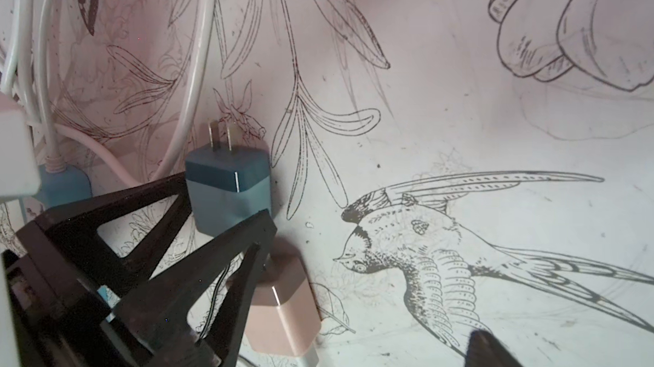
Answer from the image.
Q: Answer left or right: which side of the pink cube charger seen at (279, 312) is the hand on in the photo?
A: right
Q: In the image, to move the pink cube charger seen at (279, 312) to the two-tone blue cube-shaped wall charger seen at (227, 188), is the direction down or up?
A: up
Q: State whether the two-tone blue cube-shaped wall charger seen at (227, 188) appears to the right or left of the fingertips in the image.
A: left
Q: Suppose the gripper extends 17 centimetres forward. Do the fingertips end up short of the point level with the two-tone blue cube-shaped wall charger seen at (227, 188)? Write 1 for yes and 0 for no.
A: 0
